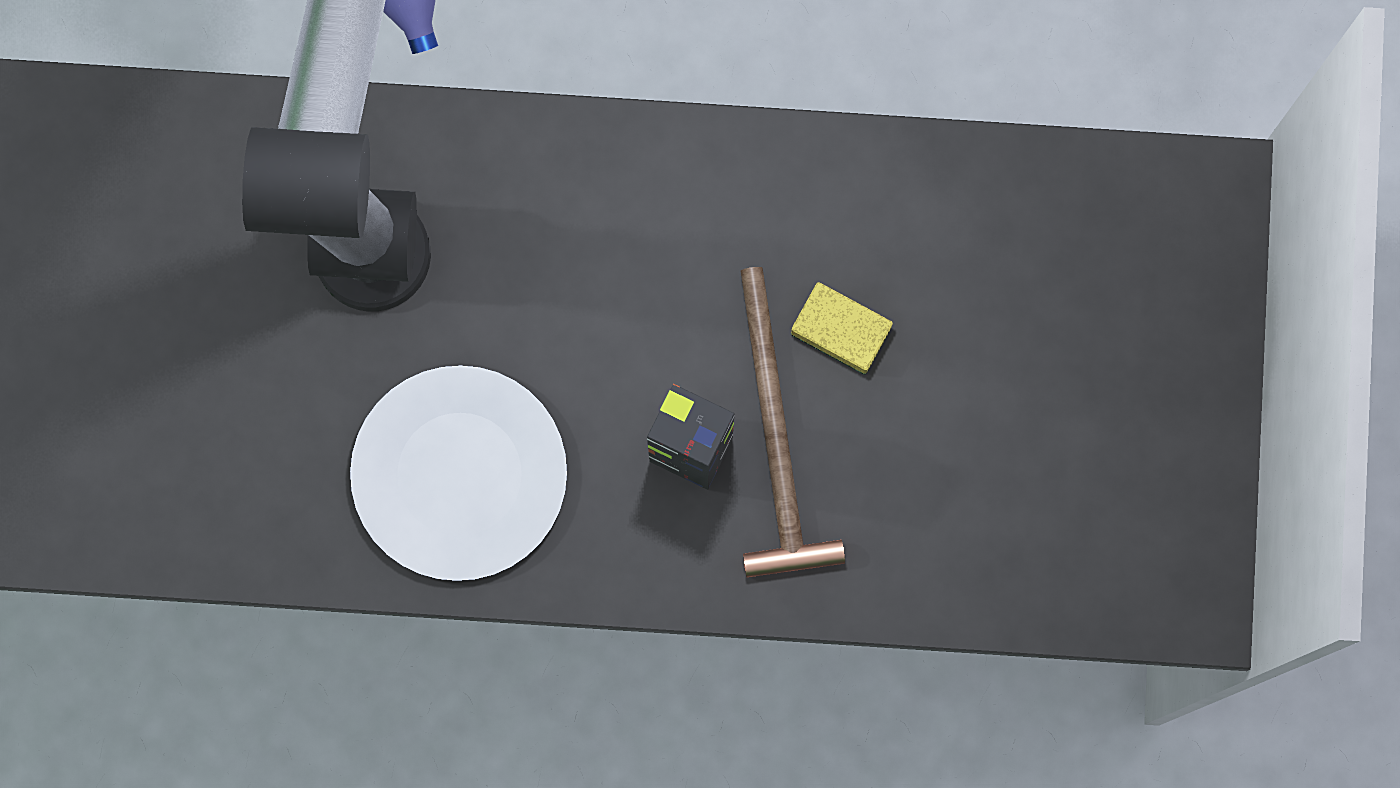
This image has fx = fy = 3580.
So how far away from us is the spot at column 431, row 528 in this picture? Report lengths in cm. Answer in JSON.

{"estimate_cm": 397}

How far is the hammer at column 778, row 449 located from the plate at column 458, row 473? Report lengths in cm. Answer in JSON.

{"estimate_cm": 36}

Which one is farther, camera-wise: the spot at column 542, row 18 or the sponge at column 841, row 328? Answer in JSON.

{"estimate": "spot at column 542, row 18"}

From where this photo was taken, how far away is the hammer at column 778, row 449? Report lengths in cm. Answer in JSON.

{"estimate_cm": 396}

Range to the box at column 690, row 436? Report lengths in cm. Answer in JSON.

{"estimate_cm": 377}

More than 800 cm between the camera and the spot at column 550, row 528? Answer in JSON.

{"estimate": false}

